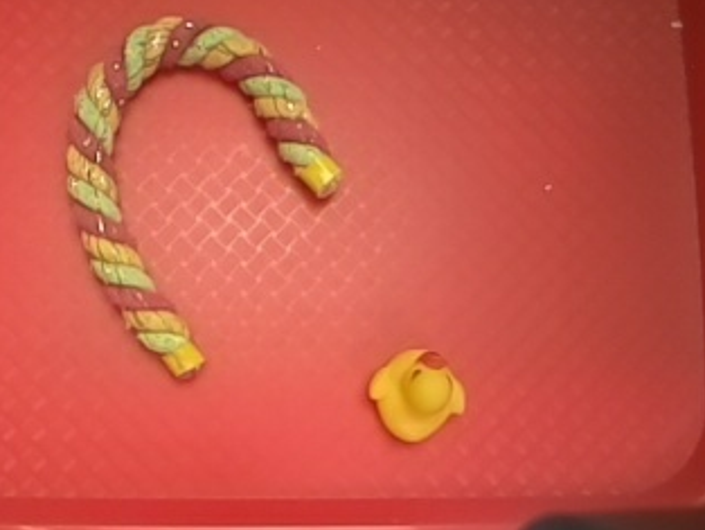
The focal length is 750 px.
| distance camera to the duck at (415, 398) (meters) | 0.274 |
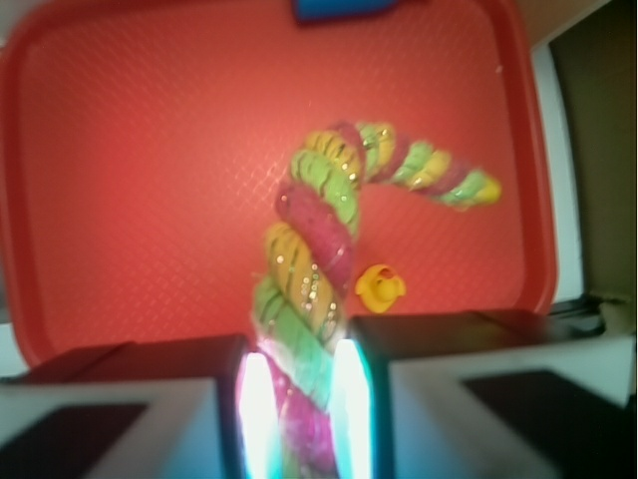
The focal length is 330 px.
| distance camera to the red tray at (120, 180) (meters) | 0.226 |
